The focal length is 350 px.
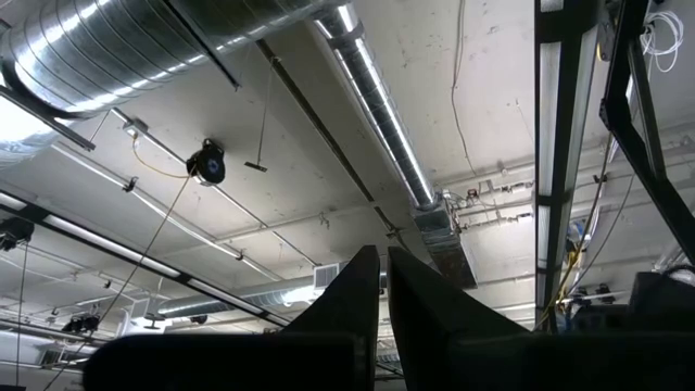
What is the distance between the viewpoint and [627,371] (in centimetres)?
3.7

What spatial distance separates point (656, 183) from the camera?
70.1 centimetres
